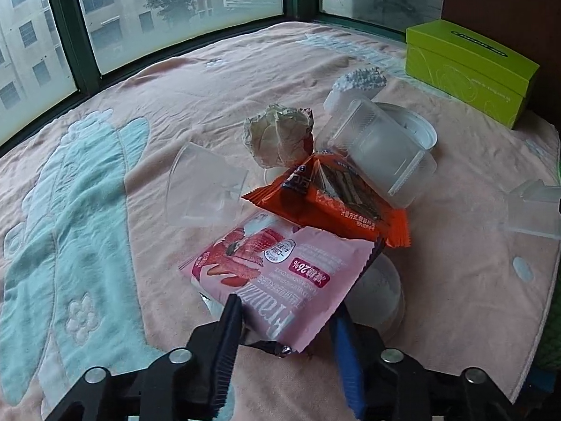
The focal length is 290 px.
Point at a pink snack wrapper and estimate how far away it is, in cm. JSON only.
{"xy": [284, 273], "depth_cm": 12.6}
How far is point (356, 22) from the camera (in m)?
0.632
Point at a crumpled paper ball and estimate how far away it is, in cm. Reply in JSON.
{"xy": [279, 132], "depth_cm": 19.5}
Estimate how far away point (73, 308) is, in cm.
17.8
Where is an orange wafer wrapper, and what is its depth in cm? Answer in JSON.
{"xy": [331, 202], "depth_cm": 16.3}
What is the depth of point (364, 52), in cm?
47.5
